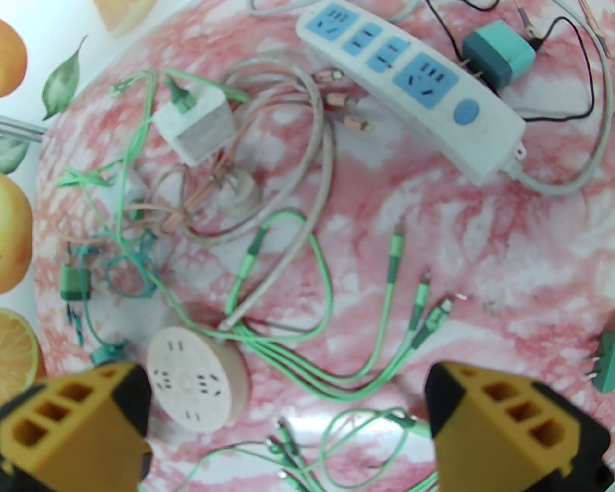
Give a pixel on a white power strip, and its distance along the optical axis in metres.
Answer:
(408, 81), 0.176 metres

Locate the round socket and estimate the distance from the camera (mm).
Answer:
(192, 379), 234 mm

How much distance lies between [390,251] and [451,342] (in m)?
0.075

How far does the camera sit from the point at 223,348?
242 millimetres

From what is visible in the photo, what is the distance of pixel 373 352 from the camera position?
0.203m

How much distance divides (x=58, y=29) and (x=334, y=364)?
23.28 inches

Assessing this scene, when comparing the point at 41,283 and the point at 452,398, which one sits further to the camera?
the point at 41,283

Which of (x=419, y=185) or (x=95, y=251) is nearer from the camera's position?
(x=419, y=185)

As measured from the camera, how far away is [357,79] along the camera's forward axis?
0.206m

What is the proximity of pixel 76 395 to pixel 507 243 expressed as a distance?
9.04 inches

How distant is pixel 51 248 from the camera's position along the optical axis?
0.450 m

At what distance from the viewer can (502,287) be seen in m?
0.167

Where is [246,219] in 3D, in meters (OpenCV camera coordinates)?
(-0.034, -0.011, 0.256)

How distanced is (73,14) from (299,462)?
2.075 ft

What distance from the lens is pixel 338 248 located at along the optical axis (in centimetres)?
22.1

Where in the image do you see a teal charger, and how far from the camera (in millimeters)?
(499, 57), 148 millimeters

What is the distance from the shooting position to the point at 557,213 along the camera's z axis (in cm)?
15.1

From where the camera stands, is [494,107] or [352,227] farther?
[352,227]

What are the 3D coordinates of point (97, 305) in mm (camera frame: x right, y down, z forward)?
(-252, 95, 358)

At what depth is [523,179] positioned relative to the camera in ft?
0.509
